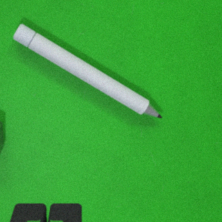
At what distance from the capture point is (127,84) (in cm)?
33.2

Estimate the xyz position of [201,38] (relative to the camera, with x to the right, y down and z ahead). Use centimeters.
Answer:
(7.1, -5.7, 32.5)

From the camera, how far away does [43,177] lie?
0.354 meters

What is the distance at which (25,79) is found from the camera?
32.5 cm

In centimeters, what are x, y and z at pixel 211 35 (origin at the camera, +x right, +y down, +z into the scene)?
(7.9, -5.9, 32.5)

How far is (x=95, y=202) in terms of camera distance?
0.365 meters

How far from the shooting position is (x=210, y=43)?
326 millimetres

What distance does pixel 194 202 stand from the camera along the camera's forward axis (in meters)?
0.372

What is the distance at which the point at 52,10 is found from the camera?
310 millimetres

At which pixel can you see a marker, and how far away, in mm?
(84, 70), 313 mm

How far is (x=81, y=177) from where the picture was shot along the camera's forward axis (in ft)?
1.169
